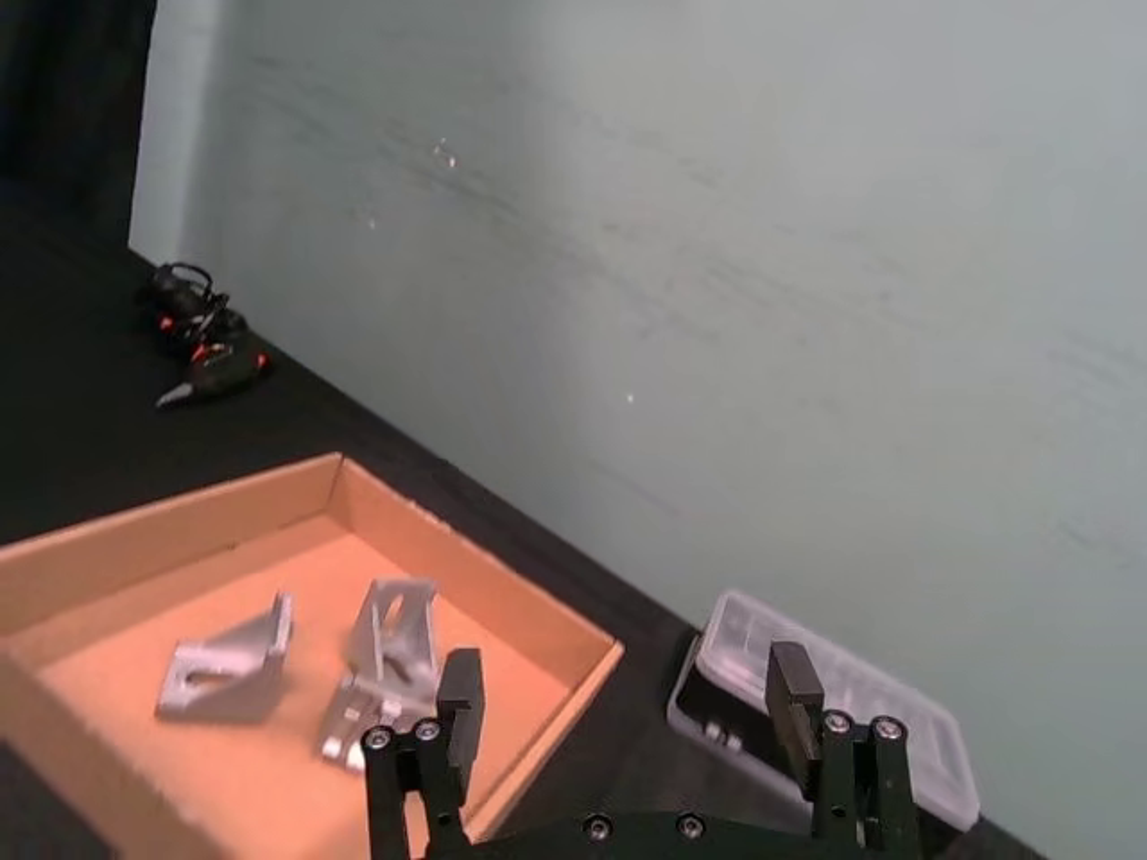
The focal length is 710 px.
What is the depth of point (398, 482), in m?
0.493
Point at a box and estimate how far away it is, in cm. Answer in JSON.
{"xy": [101, 595], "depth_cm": 30.1}
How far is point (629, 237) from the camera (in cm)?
73.9
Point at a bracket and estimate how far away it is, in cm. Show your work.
Pixel: (224, 679)
Edges: (174, 655), (284, 659)
Apparent size = √((284 - 174)² + (659 - 655)²) = 110 px
Actual size ≈ 4.6 cm
Distance = focal length · actual size / apparent size = 710 · 4.6 / 110 = 29.7 cm
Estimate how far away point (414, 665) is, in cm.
31.8
